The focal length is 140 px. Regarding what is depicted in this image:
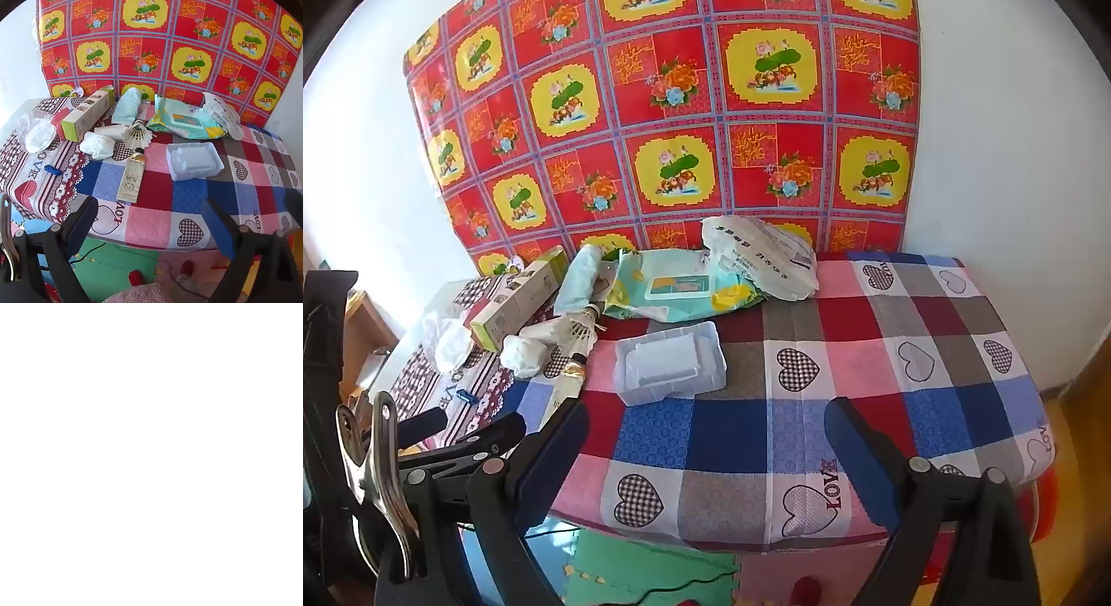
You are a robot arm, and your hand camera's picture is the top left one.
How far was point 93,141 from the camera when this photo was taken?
0.278m

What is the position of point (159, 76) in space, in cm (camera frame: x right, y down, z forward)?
(2.3, -22.4, 38.6)

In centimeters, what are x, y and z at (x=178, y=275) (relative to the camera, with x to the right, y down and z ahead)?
(16.9, 78.1, 63.9)

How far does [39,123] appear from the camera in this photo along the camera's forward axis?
28.5 centimetres

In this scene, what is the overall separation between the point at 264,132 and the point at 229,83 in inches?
10.23

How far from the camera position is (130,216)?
22.5 centimetres

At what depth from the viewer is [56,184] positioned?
0.802ft

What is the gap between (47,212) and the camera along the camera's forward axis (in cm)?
20.7

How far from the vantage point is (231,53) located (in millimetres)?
287

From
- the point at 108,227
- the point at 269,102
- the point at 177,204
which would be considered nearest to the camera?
the point at 108,227

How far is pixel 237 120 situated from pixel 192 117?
14.5 cm

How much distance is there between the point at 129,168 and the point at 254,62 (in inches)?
18.25

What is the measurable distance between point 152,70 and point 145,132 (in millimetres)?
202

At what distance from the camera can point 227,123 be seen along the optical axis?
0.321 metres

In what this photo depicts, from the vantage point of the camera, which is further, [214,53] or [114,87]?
[114,87]

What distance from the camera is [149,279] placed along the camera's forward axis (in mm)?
649

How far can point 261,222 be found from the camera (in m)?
0.221

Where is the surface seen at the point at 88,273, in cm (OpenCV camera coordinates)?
(-42.5, 79.9, 62.0)

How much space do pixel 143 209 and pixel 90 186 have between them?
0.365 ft

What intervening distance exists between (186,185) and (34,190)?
32.8 centimetres

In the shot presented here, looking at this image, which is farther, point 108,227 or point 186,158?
point 186,158

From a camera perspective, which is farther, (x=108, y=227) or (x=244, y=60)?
(x=244, y=60)

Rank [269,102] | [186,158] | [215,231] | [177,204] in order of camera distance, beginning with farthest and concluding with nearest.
[269,102], [186,158], [177,204], [215,231]
